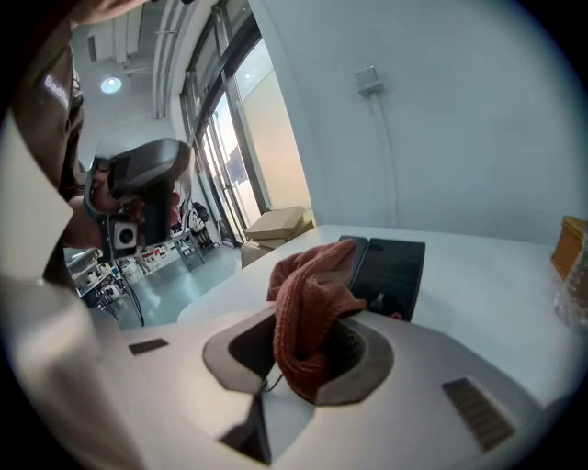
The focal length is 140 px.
Compare the depth of point (287, 109) and point (207, 224). Which is farther?
Answer: point (207, 224)
Could you work out the distance between point (244, 194) and point (257, 138), in metres?
Answer: 0.728
Report the point-to-point distance between point (244, 333) and point (413, 238). Give it in metres.
Answer: 0.426
Straight-line distance, point (287, 109) to point (207, 224), in metres?
Answer: 3.192
